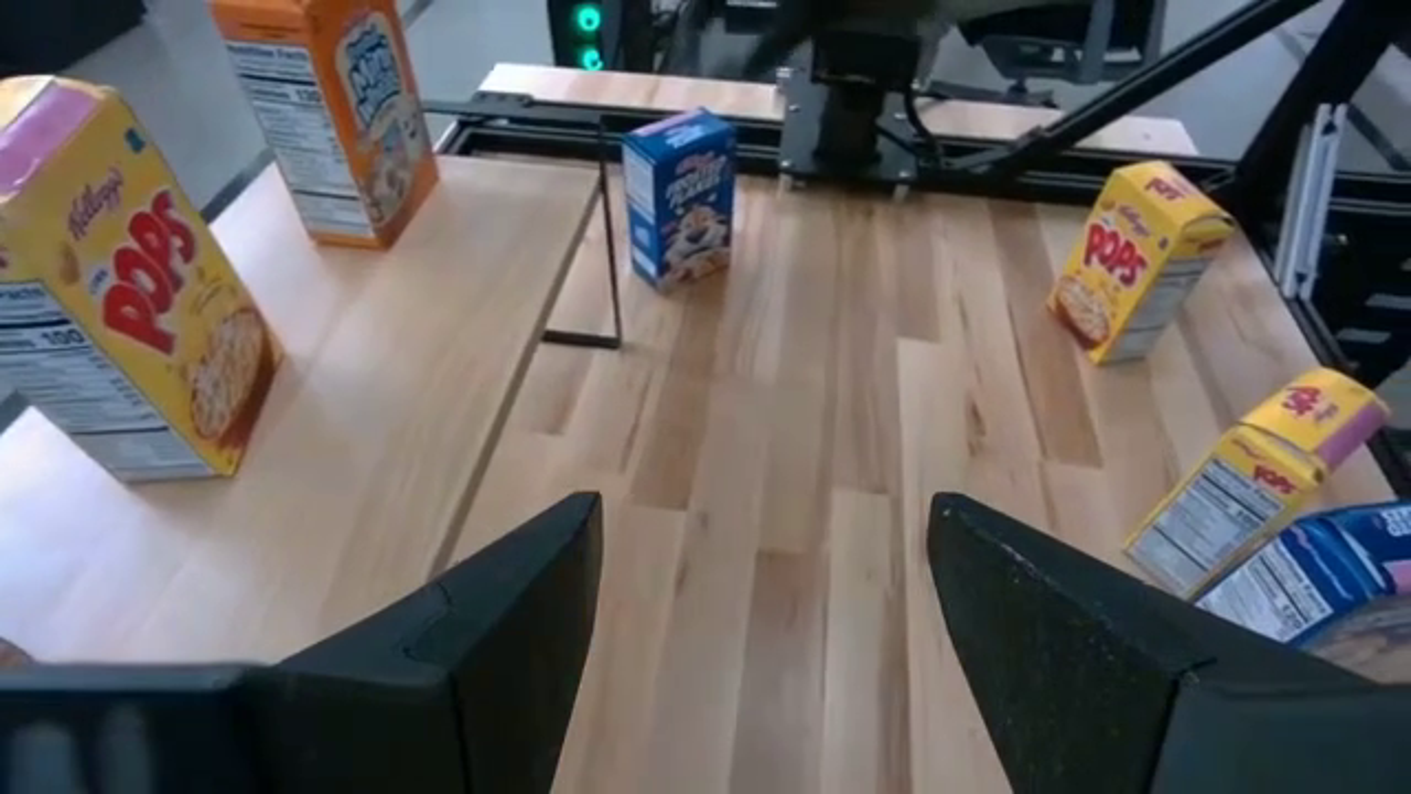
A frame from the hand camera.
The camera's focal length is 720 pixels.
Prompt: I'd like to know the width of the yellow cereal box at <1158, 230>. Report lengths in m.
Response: around 0.078 m

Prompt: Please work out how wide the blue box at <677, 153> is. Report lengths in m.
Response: around 0.081 m

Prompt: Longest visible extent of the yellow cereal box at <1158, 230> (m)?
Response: around 0.128 m

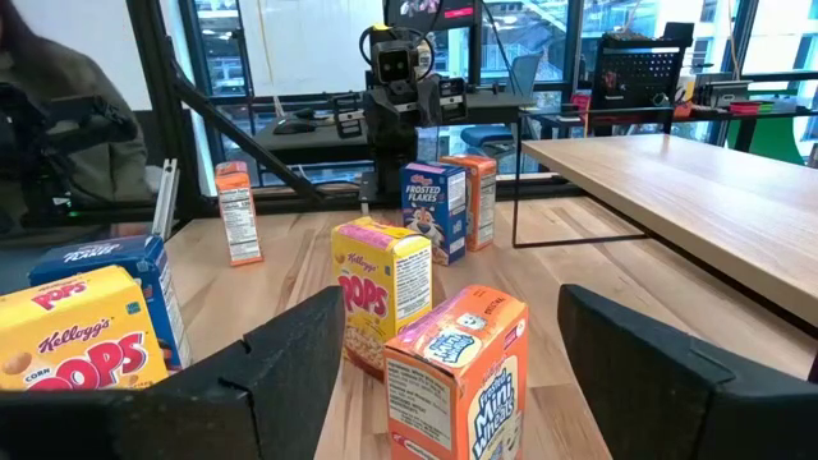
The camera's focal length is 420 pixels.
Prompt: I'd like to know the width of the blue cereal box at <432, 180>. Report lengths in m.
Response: around 0.081 m

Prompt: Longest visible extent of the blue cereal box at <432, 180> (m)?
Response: around 0.129 m

